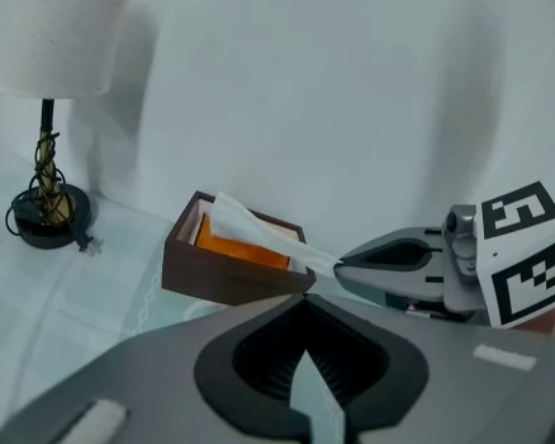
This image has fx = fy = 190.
From the camera's point of view, which is nearer: the spot at [304, 165] or the box at [231, 268]?
box at [231, 268]

Depth of the spot at [351, 190] from the viewer? Answer in centimeters. No need to be exact.
35

Looking at this photo, is the spot at [303, 161] or the spot at [194, 301] farther from where the picture was taken?
spot at [303, 161]

Would the spot at [442, 128] be farther from the viewpoint than the spot at [337, 272]? Write 1 for yes and 0 for no.
1

Tell me how far into the scene the spot at [235, 272] sits, measured from the camera. Answer in centimeters. No need to be exact.
24

how far away is the box at [231, 268] from the spot at [304, 165]
Answer in centimeters. No need to be exact.
20

